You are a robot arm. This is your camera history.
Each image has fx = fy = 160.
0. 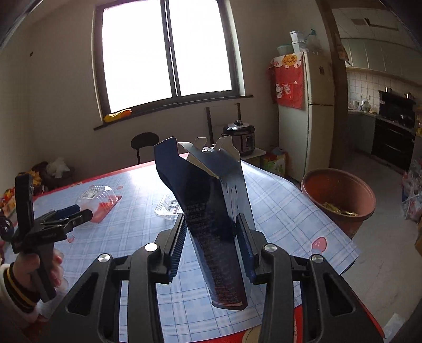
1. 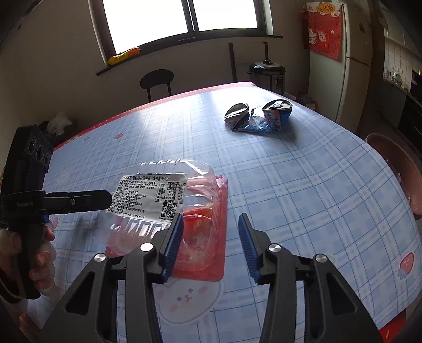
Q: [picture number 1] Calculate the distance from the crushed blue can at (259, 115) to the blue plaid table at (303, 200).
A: Roughly 17.1 cm.
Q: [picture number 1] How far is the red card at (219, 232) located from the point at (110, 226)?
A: Roughly 10.7 cm.
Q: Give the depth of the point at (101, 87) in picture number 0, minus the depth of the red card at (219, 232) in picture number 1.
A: 91.8 cm.
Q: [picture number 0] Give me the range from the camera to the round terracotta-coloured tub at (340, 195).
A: Roughly 44.5 cm.
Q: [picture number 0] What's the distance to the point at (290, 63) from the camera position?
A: Roughly 112.6 cm.
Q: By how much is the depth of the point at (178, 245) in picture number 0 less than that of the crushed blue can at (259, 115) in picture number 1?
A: 18.0 cm.
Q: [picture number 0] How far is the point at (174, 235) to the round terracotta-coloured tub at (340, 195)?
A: Roughly 60.9 cm.
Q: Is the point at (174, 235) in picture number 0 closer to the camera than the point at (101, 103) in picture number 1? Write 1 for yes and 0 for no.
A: 1
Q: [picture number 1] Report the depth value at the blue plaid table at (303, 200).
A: Roughly 15.9 cm.
